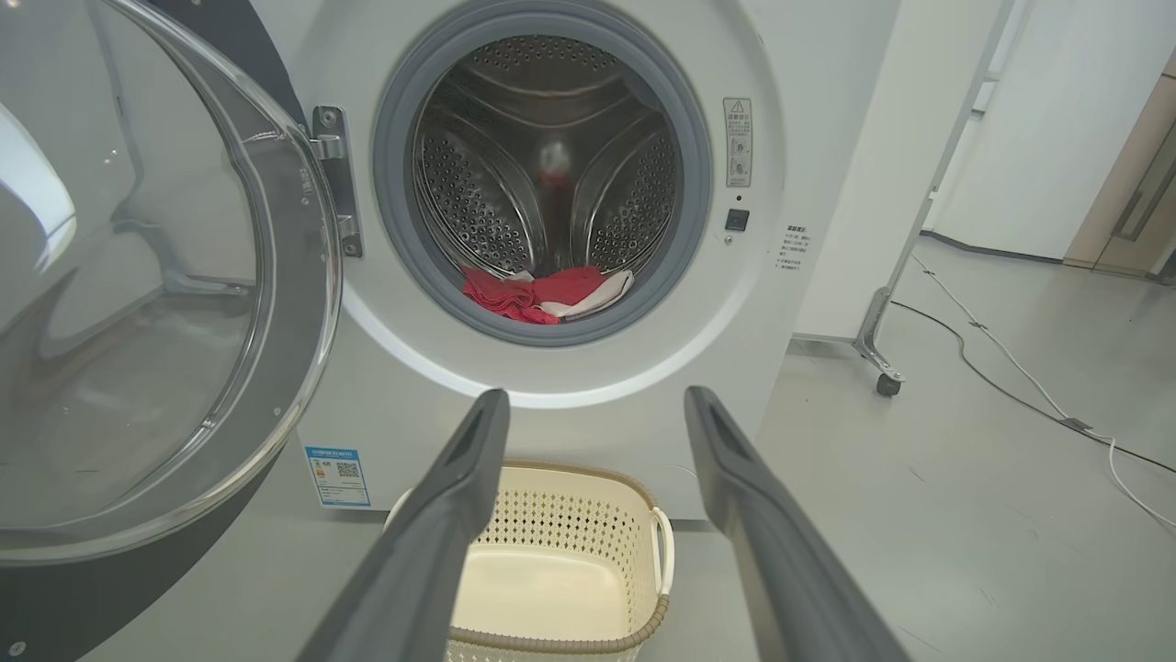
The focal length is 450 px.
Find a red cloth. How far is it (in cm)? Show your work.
Pixel: (508, 297)
Edges: (467, 296), (587, 295)
Apparent size = sqrt((587 - 467)^2 + (296 - 295)^2) = 120 px
True size: about 13.5 cm
Distance = focal length * true size / apparent size = 450 * 13.5 / 120 = 50.6 cm
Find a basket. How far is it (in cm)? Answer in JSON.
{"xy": [565, 577], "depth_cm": 57.5}
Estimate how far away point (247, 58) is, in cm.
29.1
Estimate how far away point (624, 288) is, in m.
0.498
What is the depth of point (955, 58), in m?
0.891
